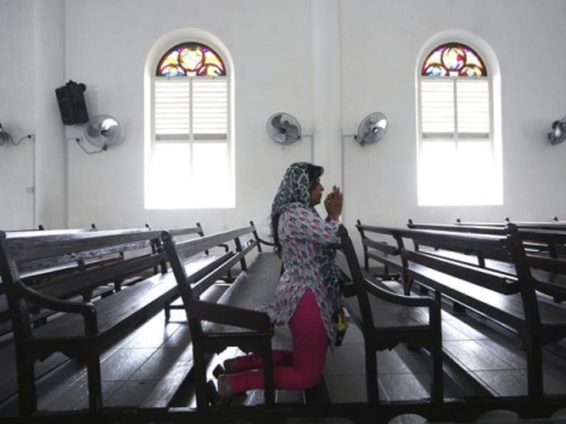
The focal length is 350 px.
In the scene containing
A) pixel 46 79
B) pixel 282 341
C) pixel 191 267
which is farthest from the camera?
pixel 46 79

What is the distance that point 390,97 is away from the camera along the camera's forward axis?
628 centimetres

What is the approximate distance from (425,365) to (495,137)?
5862 mm

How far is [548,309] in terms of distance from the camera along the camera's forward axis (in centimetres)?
177

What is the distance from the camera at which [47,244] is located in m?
1.83

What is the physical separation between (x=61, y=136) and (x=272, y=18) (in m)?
4.25

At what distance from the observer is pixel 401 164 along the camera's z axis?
20.5 feet

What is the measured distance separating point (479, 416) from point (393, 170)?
5.04m

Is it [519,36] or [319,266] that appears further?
[519,36]

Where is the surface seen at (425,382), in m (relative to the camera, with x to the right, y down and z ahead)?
(0.81, 0.97, 1.95)

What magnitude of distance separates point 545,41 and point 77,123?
8574 millimetres

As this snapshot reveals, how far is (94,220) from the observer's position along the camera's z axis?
255 inches

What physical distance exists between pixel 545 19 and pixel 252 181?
626cm

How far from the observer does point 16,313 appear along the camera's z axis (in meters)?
1.59

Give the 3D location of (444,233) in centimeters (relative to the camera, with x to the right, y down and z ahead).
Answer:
(100, 13, 211)

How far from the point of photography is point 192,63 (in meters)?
6.74

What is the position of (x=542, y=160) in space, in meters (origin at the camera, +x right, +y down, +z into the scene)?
(4.82, -0.95, 6.21)

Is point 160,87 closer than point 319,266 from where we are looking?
No

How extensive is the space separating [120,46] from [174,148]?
1.98 meters

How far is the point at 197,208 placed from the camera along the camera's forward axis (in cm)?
639

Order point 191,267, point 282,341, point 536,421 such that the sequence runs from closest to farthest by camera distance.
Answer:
point 536,421 < point 282,341 < point 191,267

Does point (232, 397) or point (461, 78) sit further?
point (461, 78)

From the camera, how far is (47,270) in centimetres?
358
